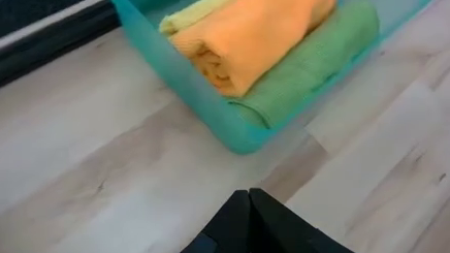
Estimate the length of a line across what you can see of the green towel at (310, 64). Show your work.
True size ≈ 3.9 cm
Edge pixels: (295, 46), (324, 81)
Size in the image = √((324 - 295)² + (81 - 46)²) = 45 px
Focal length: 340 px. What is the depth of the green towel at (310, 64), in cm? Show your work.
Distance from the camera = focal length · true size / size in the image = 340 · 3.9 / 45 = 29.5 cm
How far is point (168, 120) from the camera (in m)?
0.294
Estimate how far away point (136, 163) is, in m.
0.274
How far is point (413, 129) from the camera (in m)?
0.331
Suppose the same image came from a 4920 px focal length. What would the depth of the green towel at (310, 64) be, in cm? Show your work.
Distance from the camera = focal length · true size / size in the image = 4920 · 3.9 / 45 = 426.4 cm
